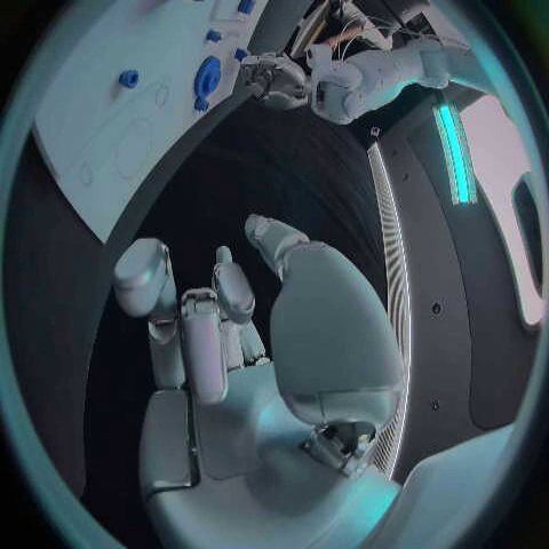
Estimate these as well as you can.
Input: Of point (157, 144) and point (145, 191), which has the smaller depth? Return JSON.
Output: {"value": "point (157, 144)"}
Input: Please estimate how far point (145, 191) lies from point (189, 112). Answer in m. Return JSON.
Output: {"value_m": 0.129}
Input: What's the depth to point (371, 137) (m)? Return JSON.
Output: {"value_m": 2.102}
Input: Say the depth of point (148, 173). Answer in m. Return JSON.
Output: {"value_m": 0.171}
Input: Measure how far point (161, 144) and point (148, 173) are from each other. Answer in m. Return JSON.
Output: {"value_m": 0.040}
